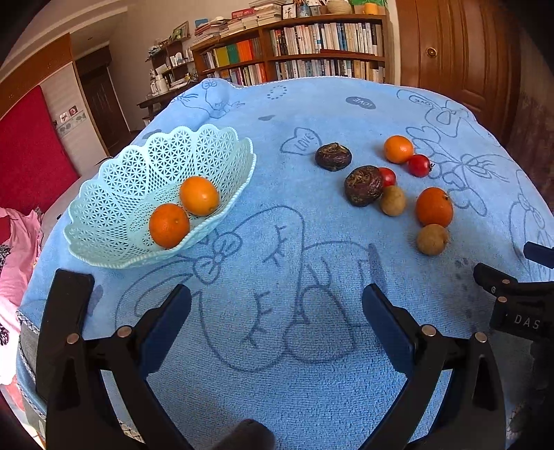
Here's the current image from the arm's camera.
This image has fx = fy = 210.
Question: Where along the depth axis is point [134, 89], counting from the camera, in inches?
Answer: The range from the camera to point [134, 89] is 109.4 inches.

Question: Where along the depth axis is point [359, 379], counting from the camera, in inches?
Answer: The range from the camera to point [359, 379] is 3.7 inches.

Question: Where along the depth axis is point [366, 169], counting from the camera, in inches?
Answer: The range from the camera to point [366, 169] is 7.2 inches.

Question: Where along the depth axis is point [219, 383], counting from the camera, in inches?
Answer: The range from the camera to point [219, 383] is 4.1 inches.

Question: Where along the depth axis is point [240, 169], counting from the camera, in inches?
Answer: The range from the camera to point [240, 169] is 8.3 inches.

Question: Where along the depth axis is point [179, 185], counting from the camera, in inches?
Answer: The range from the camera to point [179, 185] is 9.7 inches.

